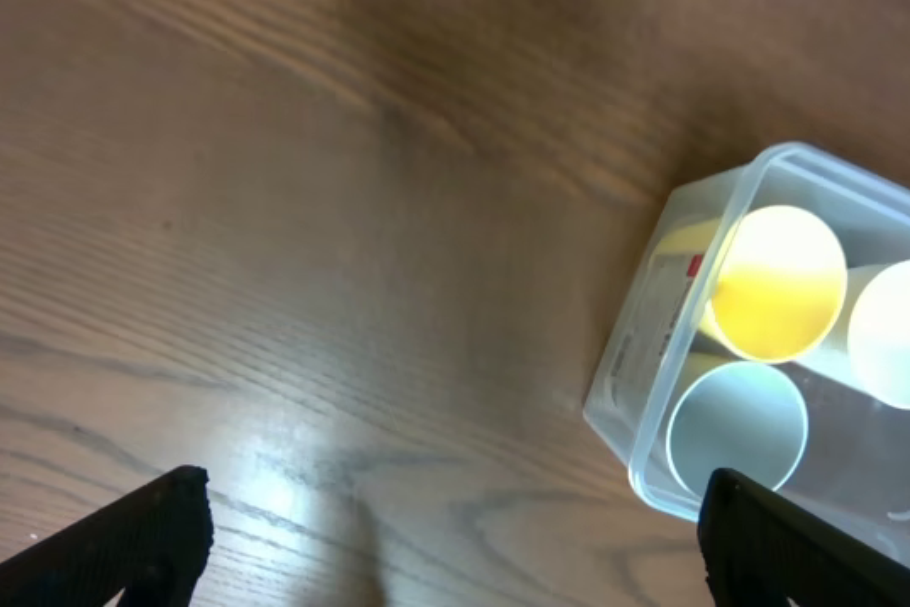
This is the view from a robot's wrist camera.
Question: Would the gripper still be short of the yellow cup at (773, 307) after advancing 0.3 metres in the direction it points?
Answer: no

Question: Which direction and how far sideways to align the fingertips with the white cup at (902, 346)? No need to be exact. Answer in a sentence.
Answer: Taken left-right from the claw, the white cup at (902, 346) is located 0.23 metres to the right.

Question: How far away along the pointing direction is the white cup at (902, 346) from the gripper fingertips? No need to be exact. Answer in a sentence.
Answer: The approach depth from the fingertips to the white cup at (902, 346) is about 0.17 metres.

Question: right of the claw: the yellow cup at (773, 307)?
Answer: yes

